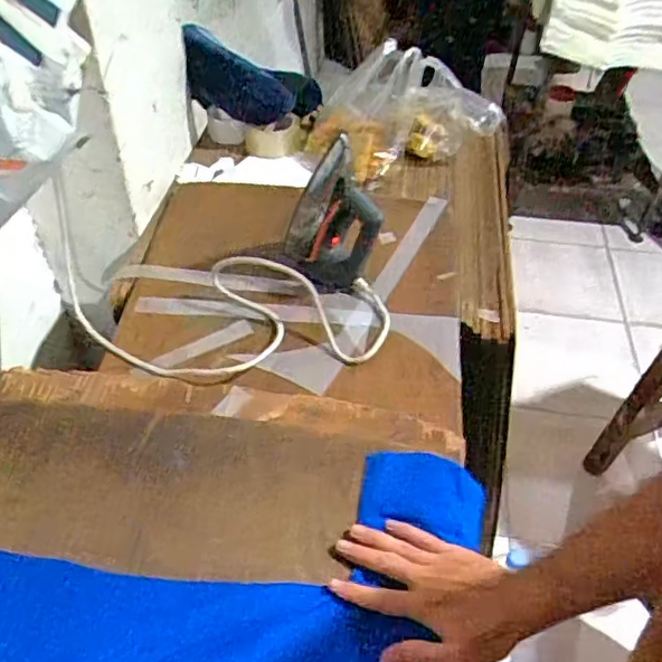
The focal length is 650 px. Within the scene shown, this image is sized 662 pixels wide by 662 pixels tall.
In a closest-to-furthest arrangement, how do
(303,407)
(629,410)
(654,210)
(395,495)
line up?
(395,495) < (303,407) < (629,410) < (654,210)

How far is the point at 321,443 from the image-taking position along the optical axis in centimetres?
74.0

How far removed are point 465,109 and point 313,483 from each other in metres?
0.763

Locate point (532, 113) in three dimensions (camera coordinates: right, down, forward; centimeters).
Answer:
(76.0, -81.9, 244.4)

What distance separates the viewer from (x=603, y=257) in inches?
93.00

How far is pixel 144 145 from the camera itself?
39.43 inches

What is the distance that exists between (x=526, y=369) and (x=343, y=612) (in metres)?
1.456

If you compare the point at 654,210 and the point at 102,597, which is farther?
the point at 654,210

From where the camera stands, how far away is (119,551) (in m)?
0.644

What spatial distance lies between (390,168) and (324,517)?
659 mm

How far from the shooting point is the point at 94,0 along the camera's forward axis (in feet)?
2.600

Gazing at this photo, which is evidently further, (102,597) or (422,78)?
(422,78)

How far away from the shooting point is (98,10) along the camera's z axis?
0.807m

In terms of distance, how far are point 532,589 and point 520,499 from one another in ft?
4.030

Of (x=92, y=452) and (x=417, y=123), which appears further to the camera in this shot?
(x=417, y=123)

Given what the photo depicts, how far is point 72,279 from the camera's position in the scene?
3.556 feet

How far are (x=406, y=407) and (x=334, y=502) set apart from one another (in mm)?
150

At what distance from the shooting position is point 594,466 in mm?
1644

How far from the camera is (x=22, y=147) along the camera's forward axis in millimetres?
525

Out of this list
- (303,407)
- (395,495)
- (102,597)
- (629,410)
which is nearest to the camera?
(102,597)

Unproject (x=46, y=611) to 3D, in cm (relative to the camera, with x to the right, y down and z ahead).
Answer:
(-26.5, 26.0, 60.3)

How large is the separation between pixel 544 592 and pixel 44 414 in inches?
22.78

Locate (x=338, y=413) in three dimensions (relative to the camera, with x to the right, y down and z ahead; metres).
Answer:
(0.009, 0.097, 0.770)
